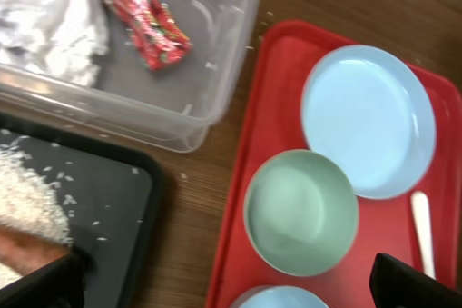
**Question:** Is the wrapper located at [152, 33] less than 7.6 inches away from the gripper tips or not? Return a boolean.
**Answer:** false

